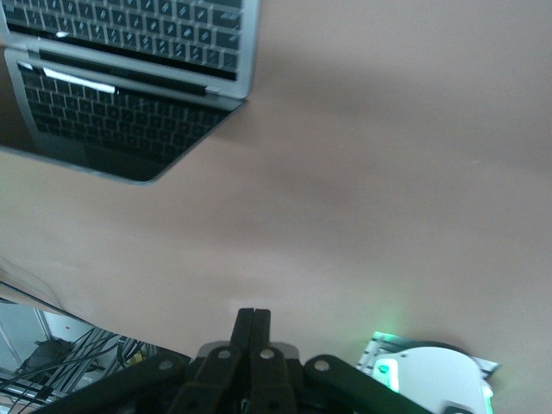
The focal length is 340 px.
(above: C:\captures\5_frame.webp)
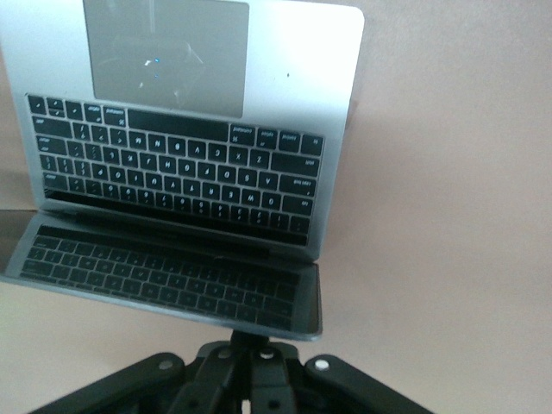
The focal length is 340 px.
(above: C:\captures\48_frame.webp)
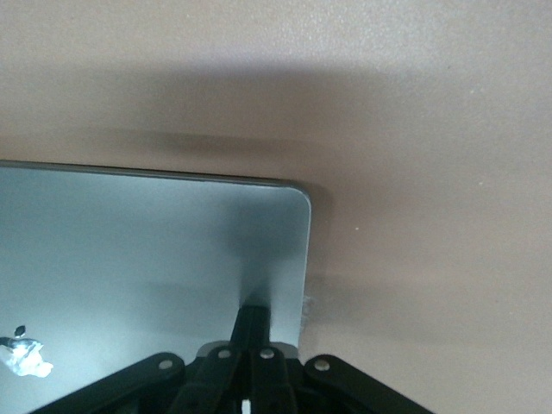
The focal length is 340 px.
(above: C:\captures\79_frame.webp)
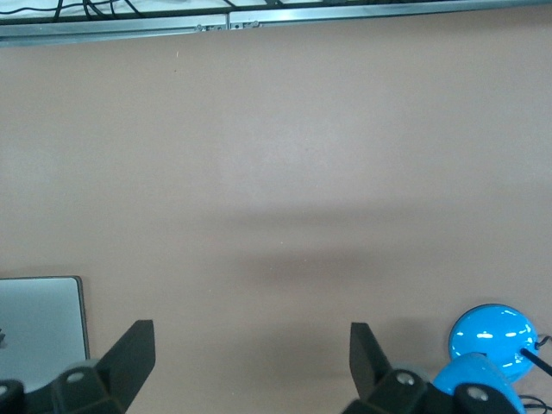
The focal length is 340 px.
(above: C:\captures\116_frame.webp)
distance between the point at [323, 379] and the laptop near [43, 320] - 498 mm
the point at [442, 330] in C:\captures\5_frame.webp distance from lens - 505 mm
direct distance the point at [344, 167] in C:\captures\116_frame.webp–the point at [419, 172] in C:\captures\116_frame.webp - 121 mm
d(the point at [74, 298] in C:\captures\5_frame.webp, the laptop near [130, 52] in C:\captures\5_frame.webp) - 541 mm
